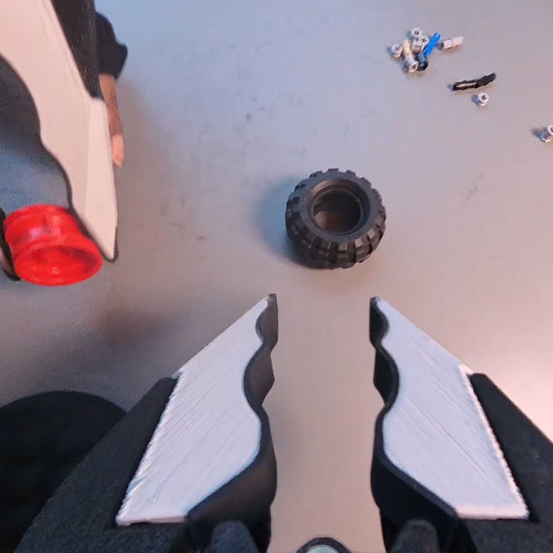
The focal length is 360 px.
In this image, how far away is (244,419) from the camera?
7.8 cm

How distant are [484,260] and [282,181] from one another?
0.443ft

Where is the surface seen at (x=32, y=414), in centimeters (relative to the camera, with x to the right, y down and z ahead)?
(-10.9, 6.4, 17.1)

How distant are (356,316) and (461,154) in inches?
5.35

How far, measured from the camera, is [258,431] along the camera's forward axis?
0.074 metres

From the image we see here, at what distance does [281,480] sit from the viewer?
0.169m

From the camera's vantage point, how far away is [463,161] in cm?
23.9

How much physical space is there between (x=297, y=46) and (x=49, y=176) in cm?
18.0

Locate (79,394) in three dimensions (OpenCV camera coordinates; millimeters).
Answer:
(-94, 59, 182)

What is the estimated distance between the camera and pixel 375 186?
233 millimetres

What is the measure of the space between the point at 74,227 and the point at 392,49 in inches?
9.31

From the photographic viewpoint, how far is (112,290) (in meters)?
0.212

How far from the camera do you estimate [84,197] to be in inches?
6.61

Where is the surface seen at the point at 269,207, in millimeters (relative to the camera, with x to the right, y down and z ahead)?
(-2, -40, 229)

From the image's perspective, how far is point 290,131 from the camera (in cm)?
25.0

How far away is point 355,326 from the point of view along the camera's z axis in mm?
199

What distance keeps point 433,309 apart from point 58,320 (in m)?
0.206
